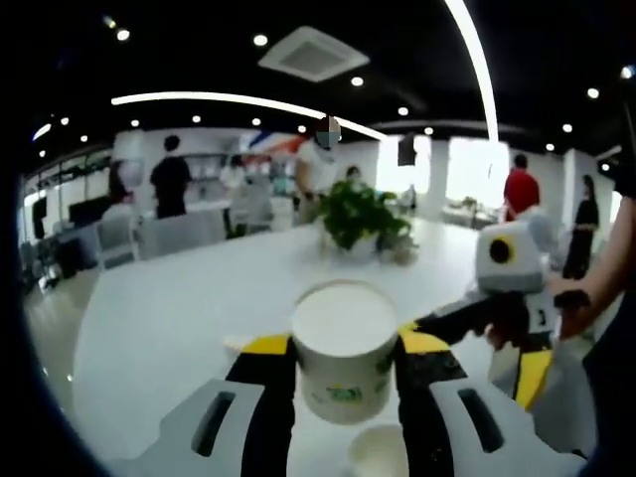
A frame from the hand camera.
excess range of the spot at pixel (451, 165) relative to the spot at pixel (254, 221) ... 2.16 metres
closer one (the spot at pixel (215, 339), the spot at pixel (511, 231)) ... the spot at pixel (511, 231)
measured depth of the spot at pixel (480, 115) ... 3.16 metres
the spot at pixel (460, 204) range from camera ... 3.72 metres
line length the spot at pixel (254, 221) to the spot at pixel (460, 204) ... 3.74 metres
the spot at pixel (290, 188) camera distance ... 5.09 metres
